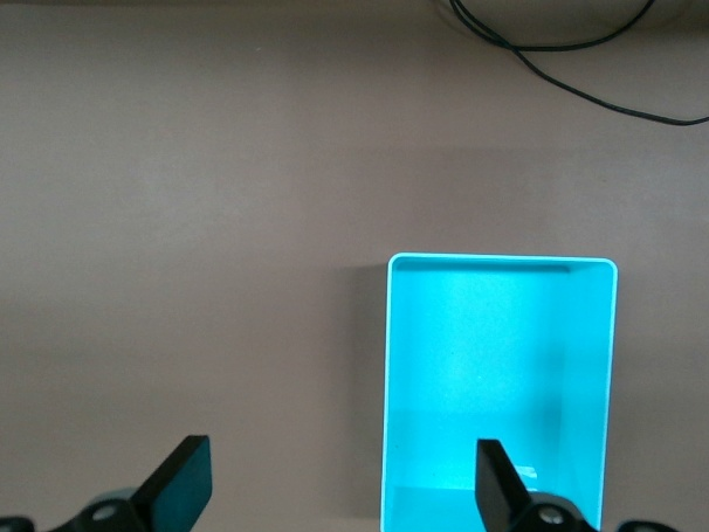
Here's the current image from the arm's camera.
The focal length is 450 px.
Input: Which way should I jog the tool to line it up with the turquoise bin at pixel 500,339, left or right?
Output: right
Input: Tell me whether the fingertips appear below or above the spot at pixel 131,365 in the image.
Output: Below
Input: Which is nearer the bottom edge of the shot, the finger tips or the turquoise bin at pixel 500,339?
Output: The finger tips
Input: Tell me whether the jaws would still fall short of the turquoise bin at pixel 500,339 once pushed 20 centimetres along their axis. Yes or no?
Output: Yes
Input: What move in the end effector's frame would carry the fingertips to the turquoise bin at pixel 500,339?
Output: 17.2 centimetres right, 6.2 centimetres down, 41.0 centimetres forward
